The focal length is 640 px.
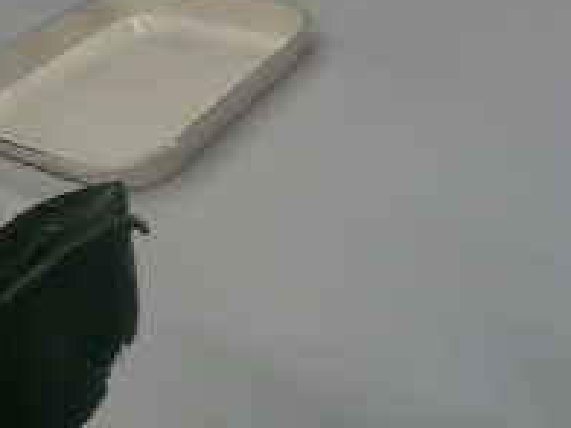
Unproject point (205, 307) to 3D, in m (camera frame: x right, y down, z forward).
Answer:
(-0.025, 0.031, 0.219)

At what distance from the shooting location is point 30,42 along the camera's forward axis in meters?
0.363

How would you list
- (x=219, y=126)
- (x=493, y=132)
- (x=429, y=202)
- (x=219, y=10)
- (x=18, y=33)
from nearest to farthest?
(x=429, y=202) < (x=493, y=132) < (x=219, y=126) < (x=219, y=10) < (x=18, y=33)

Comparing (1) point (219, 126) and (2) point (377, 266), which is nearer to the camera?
(2) point (377, 266)

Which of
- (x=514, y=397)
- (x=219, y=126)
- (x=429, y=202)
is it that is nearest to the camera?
(x=514, y=397)

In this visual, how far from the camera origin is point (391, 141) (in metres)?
0.266

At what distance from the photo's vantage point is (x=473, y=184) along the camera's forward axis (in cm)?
23.6

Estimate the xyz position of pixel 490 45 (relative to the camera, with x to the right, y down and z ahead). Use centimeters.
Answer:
(10.5, -8.7, 30.9)

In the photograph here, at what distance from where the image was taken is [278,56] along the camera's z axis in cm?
30.2

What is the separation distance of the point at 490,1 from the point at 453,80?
0.283 ft

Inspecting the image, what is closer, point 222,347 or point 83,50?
point 222,347

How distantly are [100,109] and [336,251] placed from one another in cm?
16.0

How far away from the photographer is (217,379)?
19.7 centimetres

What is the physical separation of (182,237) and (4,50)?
180 millimetres

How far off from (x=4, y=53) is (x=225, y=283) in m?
0.211

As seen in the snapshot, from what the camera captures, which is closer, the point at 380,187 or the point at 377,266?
the point at 377,266

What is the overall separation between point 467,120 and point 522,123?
0.078ft

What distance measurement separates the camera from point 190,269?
0.764 feet

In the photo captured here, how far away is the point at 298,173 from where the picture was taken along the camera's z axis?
0.859 feet

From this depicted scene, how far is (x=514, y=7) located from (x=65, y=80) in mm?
249

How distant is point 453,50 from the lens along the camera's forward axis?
1.024 ft

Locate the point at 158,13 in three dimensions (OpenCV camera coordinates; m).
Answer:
(-0.076, -0.123, 0.392)

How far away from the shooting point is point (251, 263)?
229 mm
